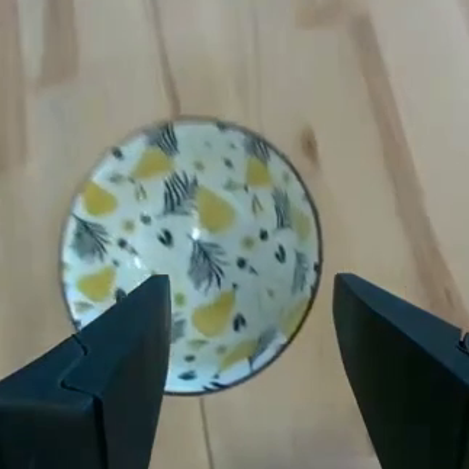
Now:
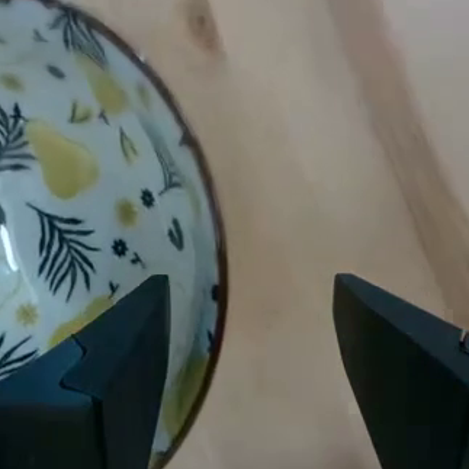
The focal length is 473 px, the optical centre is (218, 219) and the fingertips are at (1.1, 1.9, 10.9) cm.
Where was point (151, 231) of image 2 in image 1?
[263, 254]
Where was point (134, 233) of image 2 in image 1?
[251, 254]
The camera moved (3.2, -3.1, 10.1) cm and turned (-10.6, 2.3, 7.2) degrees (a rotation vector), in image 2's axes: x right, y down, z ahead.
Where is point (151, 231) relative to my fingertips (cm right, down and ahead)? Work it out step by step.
Match in image 1: (263, 254)
Lens distortion: small
Corrected for the turn = (263, 254) rotated by (10.6, -2.3, -7.2) degrees = (243, 162)
Parallax in x = 243 - 151 = 92 px
Pixels from centre = 243 - 218 = 25 px
Depth = (focal length · move right - pixels from centre · move ahead) / parallax = (473 · 3.2 - 25 · 10.1) / 92 = (1513.6 - 252.5) / 92 = 1261.1 / 92 = 13.7 cm
Right of the camera = (x - centre x) · depth / focal length = (151 - 218) · 13.7 / 473 = -1.9 cm
Down from the camera = (y - centre y) · depth / focal length = (231 - 219) · 13.7 / 473 = 0.3 cm
Offset = (right, down, depth) - fingertips = (-1.9, 0.3, 13.7) - (1.1, 1.9, 10.9) = (-3.0, -1.6, 2.8) cm
Between the fingers? no
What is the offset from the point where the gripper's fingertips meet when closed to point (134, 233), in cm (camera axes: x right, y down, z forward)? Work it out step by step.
Match in image 1: (251, 254)
Lens distortion: small
Corrected for the turn = (251, 254) rotated by (10.6, -2.3, -7.2) degrees = (231, 163)
Parallax in x = 231 - 134 = 97 px
Pixels from centre = 231 - 218 = 13 px
Depth = (focal length · move right - pixels from centre · move ahead) / parallax = (473 · 3.2 - 13 · 10.1) / 97 = (1513.6 - 131.3) / 97 = 1382.3 / 97 = 14.3 cm
Right of the camera = (x - centre x) · depth / focal length = (134 - 218) · 14.3 / 473 = -2.5 cm
Down from the camera = (y - centre y) · depth / focal length = (233 - 219) · 14.3 / 473 = 0.4 cm
Offset = (right, down, depth) - fingertips = (-2.5, 0.4, 14.3) - (1.1, 1.9, 10.9) = (-3.6, -1.5, 3.4) cm
Between the fingers? no
